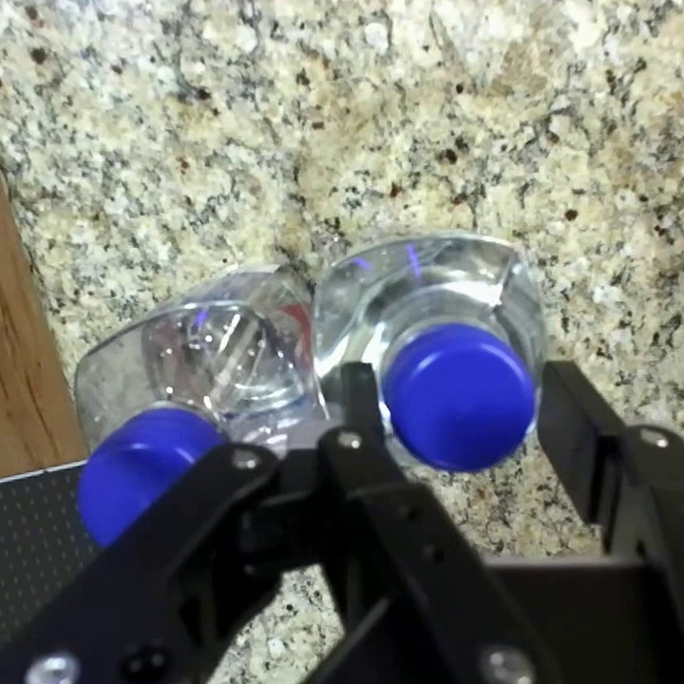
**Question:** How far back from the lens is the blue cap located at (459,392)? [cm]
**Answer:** 14.0

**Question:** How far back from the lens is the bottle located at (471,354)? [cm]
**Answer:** 13.9

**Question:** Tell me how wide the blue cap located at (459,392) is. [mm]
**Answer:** 29

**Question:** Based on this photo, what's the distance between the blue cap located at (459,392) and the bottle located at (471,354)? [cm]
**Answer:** 0.8

